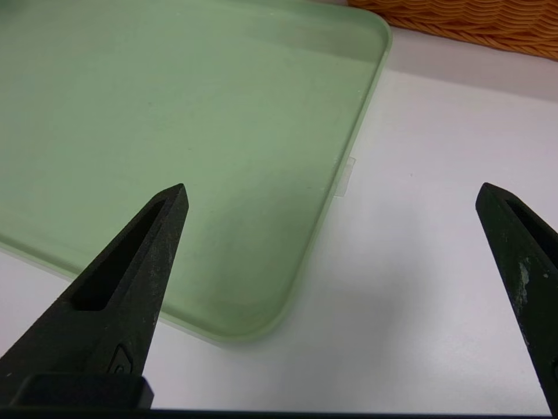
Given 20 centimeters, is point 177,52 nearer the camera than that? (yes/no)
Answer:
No.
What's the range from the camera to point 186,48?
Answer:
Roughly 32.4 centimeters from the viewpoint.
Seen from the camera, which is farther off, point 544,288 or point 518,17?
Answer:
Probably point 518,17.
Looking at this photo, is point 197,92 or point 388,249 farther from where the picture was taken?
Answer:
Point 197,92 is the more distant one.
Work out how far point 518,17 is from point 177,52.
Answer:
About 25.9 centimeters apart.
Guess how far point 28,109 is from the lens.
Answer:
That's 32.1 centimeters.
Kindly provide the distance between point 544,288 and point 28,109.
Answer:
I'd say 37.3 centimeters.
